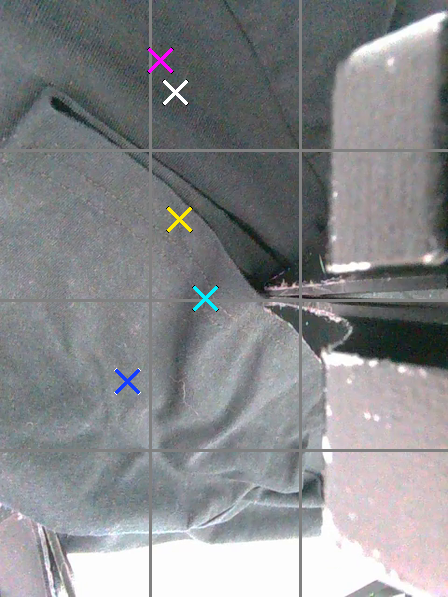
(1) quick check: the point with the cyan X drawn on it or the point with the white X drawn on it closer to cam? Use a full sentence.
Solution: The point with the cyan X drawn on it and the point with the white X drawn on it differ in depth, and the closer of them is the point with the white X drawn on it.
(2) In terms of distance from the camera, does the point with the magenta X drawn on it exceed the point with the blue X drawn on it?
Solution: no
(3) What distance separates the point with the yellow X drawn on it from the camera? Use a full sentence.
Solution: The point with the yellow X drawn on it appears at a camera distance of 12.2 cm.
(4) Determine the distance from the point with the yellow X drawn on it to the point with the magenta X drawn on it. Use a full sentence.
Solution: As the crow flies, the point with the yellow X drawn on it to the point with the magenta X drawn on it is 4.6 cm.
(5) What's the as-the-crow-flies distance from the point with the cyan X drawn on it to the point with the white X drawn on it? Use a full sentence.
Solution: From the point with the cyan X drawn on it to the point with the white X drawn on it it is 6.8 cm.
